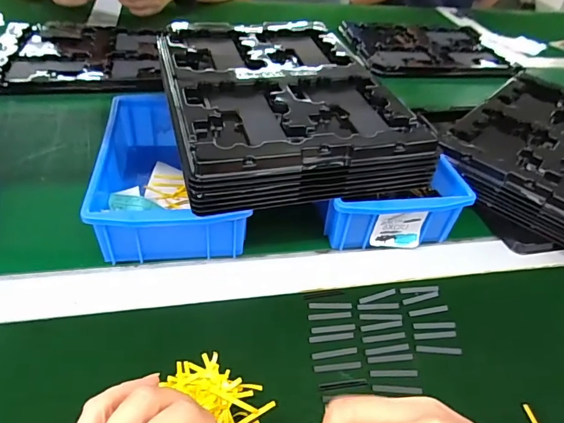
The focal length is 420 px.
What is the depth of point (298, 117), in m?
0.420
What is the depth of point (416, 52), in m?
0.805
